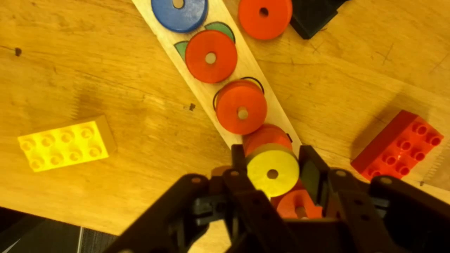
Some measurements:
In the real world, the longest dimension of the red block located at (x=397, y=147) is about 62 millimeters.
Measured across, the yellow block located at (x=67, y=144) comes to 31 millimeters.
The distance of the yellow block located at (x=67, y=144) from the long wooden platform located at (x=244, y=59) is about 150 millimeters.
